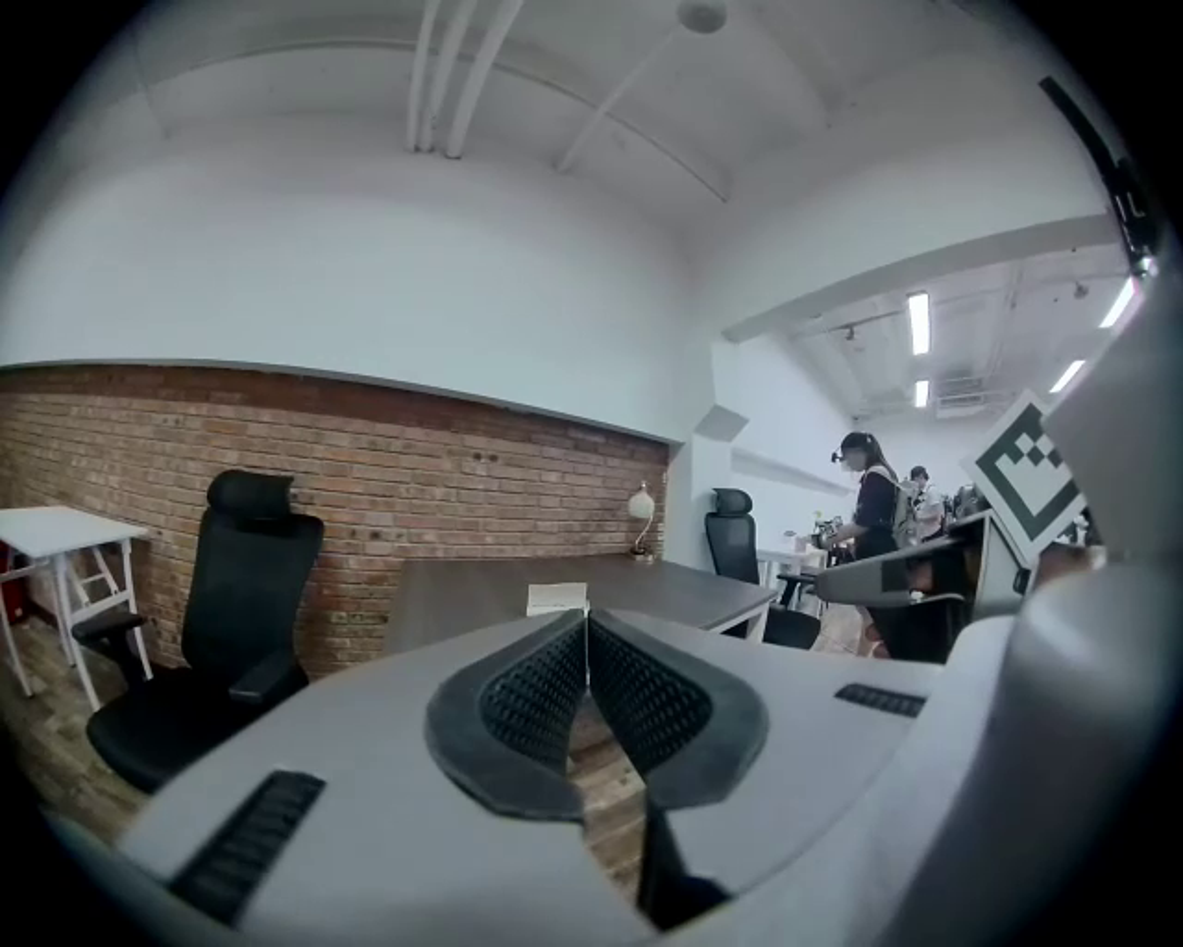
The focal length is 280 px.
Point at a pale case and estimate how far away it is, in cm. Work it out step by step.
Location: (553, 602)
Edge pixels: (526, 600), (587, 596)
Apparent size = √((587 - 526)² + (600 - 596)²) = 61 px
Actual size ≈ 16.8 cm
Depth = focal length · actual size / apparent size = 280 · 16.8 / 61 = 77.1 cm
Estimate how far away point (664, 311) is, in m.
1.585
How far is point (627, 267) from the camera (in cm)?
144.5
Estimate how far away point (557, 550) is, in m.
1.318
